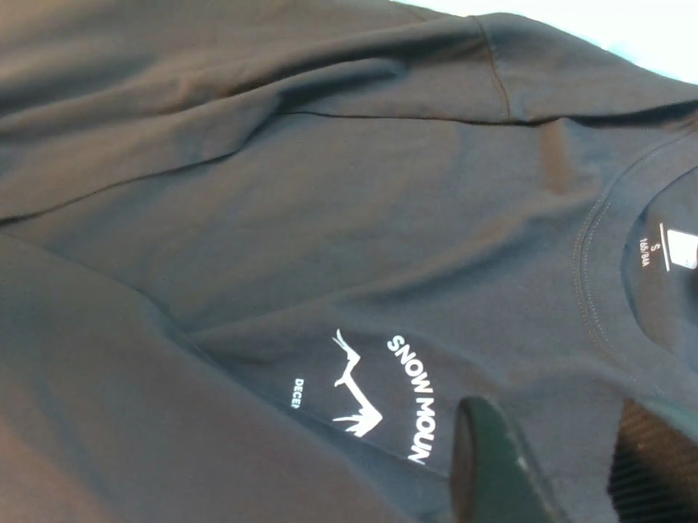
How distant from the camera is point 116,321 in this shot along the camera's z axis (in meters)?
0.362

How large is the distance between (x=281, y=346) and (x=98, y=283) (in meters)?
0.114

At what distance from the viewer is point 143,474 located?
0.323 m

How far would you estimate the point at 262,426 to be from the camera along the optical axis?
331 millimetres

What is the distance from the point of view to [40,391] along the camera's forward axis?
1.127ft

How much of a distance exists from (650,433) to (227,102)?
383 millimetres

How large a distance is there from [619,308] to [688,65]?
18.3 centimetres

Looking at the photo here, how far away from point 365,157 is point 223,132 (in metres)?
0.094

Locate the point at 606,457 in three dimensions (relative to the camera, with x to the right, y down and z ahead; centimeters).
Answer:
(12.4, 9.5, 32.4)

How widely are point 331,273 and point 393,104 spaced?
0.127 meters

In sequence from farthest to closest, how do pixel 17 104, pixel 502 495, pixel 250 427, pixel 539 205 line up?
pixel 17 104 > pixel 539 205 > pixel 250 427 > pixel 502 495

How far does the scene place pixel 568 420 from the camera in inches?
13.14

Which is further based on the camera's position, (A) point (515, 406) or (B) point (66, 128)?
(B) point (66, 128)

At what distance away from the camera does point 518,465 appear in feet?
0.293

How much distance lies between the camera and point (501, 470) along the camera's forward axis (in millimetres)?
87

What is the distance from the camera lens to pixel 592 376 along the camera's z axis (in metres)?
0.343

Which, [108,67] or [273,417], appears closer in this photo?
[273,417]

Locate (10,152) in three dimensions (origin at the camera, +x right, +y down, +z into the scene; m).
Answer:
(-0.220, -0.071, 0.424)

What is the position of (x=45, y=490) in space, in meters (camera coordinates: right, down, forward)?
(-0.150, 0.114, 0.320)

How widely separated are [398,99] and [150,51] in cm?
17.9

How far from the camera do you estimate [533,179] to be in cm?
39.9

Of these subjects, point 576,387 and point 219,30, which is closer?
point 576,387

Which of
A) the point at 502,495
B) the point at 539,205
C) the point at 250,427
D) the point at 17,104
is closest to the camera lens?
the point at 502,495
